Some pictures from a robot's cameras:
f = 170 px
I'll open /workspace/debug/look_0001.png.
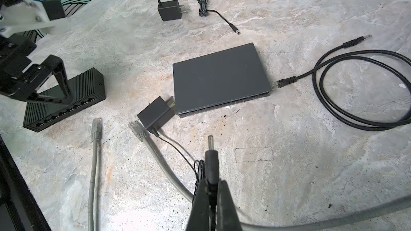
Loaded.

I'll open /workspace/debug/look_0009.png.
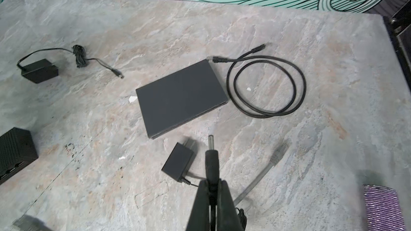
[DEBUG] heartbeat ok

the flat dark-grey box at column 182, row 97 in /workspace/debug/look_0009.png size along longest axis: 15.9cm
